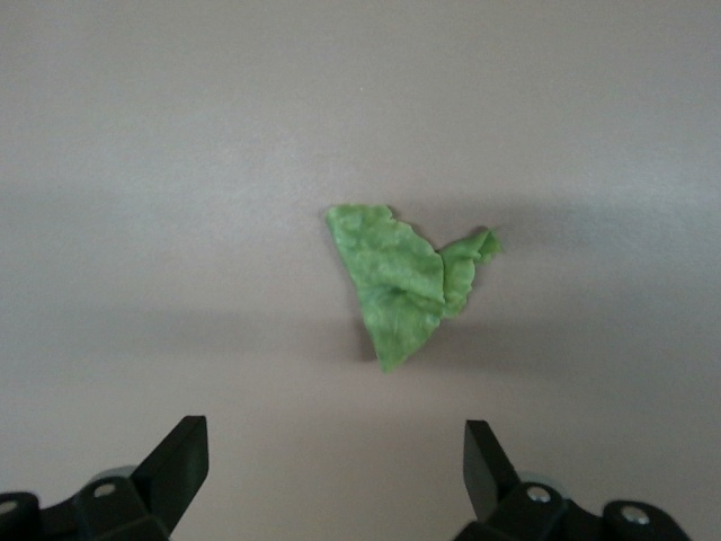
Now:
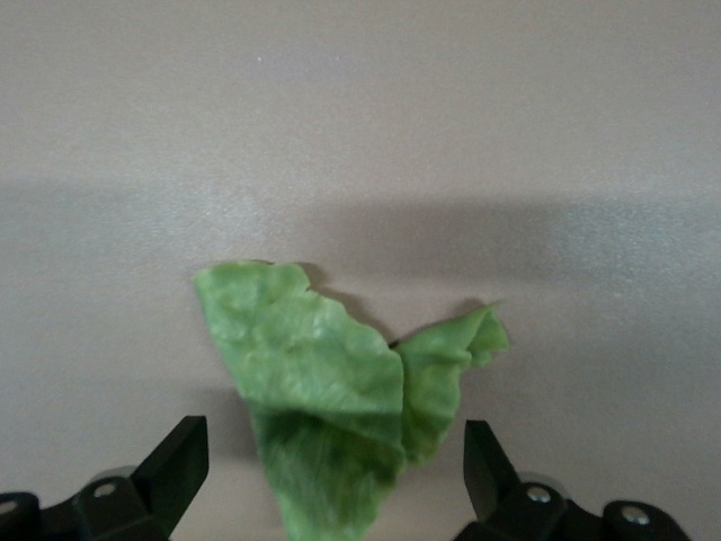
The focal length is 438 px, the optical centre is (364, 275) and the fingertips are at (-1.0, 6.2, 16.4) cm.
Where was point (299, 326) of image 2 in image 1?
[386, 237]
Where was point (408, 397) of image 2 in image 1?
[446, 276]
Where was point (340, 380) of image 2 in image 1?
[410, 265]
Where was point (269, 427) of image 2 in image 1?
[369, 295]
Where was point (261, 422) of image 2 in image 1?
[365, 292]
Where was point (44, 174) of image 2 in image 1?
[235, 155]
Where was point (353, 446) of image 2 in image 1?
[417, 301]
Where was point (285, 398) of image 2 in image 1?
[379, 276]
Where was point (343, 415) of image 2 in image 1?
[411, 284]
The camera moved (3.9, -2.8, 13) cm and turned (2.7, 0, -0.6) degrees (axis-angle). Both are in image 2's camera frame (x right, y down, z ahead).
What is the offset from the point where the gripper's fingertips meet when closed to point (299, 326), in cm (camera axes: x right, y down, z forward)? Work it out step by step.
Same point in image 1: (386, 237)
Lens distortion: small
Without the rotation = (386, 237) rotated by (-2.7, 0, 0.6) degrees = (386, 258)
Shift in x = 386 - 299 = 87 px
Pixels from centre = 386 - 364 = 22 px
Depth = (focal length × move right - pixels from centre × move ahead) / shift = (438 × 3.9 - 22 × 13) / 87 = (1708.2 - 286) / 87 = 1422.2 / 87 = 16.3 cm
Right of the camera = (x - centre x) × depth / focal length = (299 - 364) × 16.3 / 438 = -2.4 cm
Down from the camera = (y - centre y) × depth / focal length = (326 - 275) × 16.3 / 438 = 1.9 cm
From the fingertips = (right, down, depth) - fingertips = (-2.4, 1.9, 16.3) - (-1.0, 6.2, 16.4) = (-1.4, -4.3, -0.1) cm
If I closed now, would that point be between the fingertips? no
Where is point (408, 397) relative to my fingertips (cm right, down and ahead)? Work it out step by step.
Same point in image 1: (446, 276)
Lens distortion: small
Without the rotation = (446, 276) rotated by (-2.7, 0, 0.6) degrees = (446, 298)
Shift in y = 298 - 397 = -99 px
Pixels from centre = 298 - 275 = 23 px
Depth = (focal length × move down - pixels from centre × move ahead) / shift = (438 × (-2.8) - 23 × 13) / (-99) = (-1226.4 - 299) / (-99) = -1525.4 / (-99) = 15.4 cm
Right of the camera = (x - centre x) × depth / focal length = (408 - 364) × 15.4 / 438 = 1.5 cm
Down from the camera = (y - centre y) × depth / focal length = (397 - 275) × 15.4 / 438 = 4.3 cm
From the fingertips = (right, down, depth) - fingertips = (1.5, 4.3, 15.4) - (-1.0, 6.2, 16.4) = (2.5, -1.9, -1.0) cm
If I closed now, would that point be between the fingertips? no
